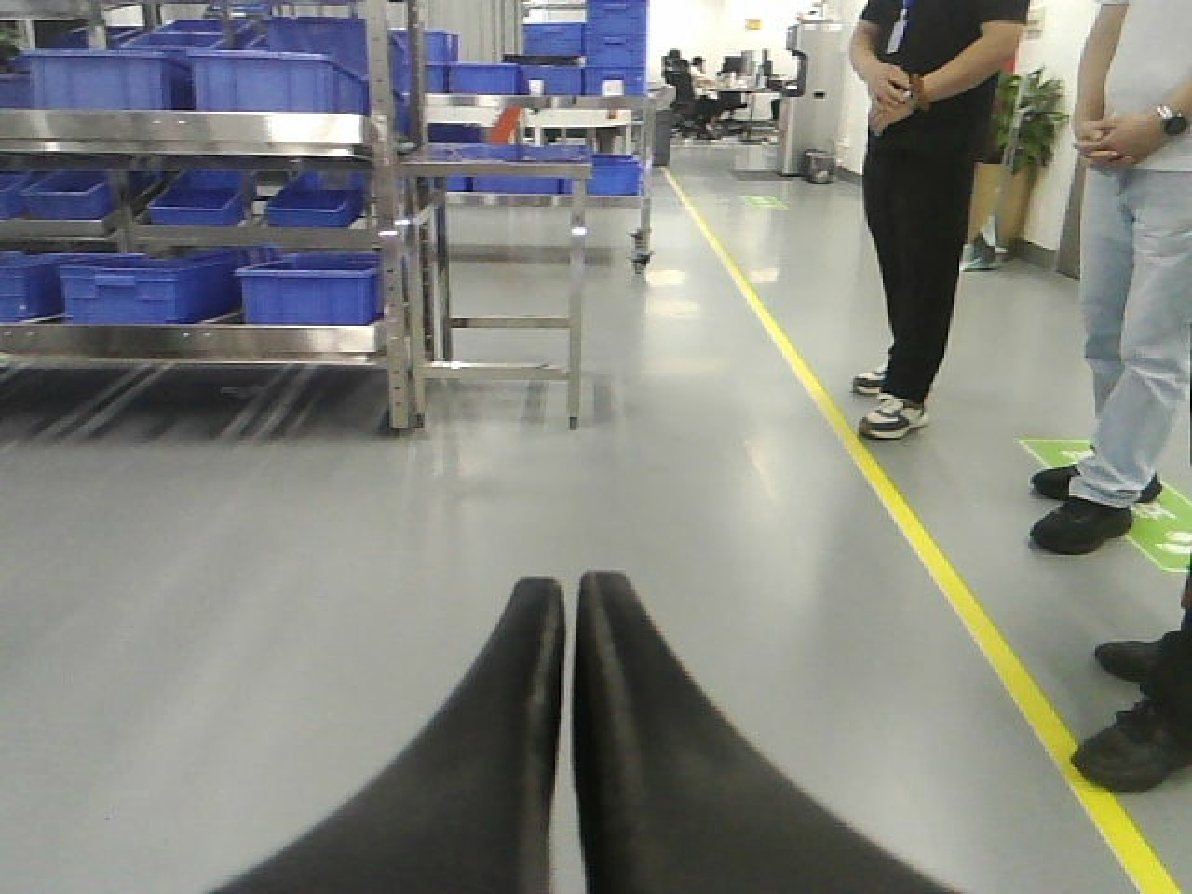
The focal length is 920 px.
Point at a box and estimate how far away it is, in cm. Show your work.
Pixel: (325, 287)
Edges: (243, 289), (379, 289)
Size in the image = 379 - 243 = 136 px
Actual size ≈ 34.6 cm
Depth = focal length * actual size / size in the image = 920 * 34.6 / 136 = 234.1 cm
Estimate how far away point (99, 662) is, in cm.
164.0
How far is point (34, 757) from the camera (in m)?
1.411
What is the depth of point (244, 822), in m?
1.296
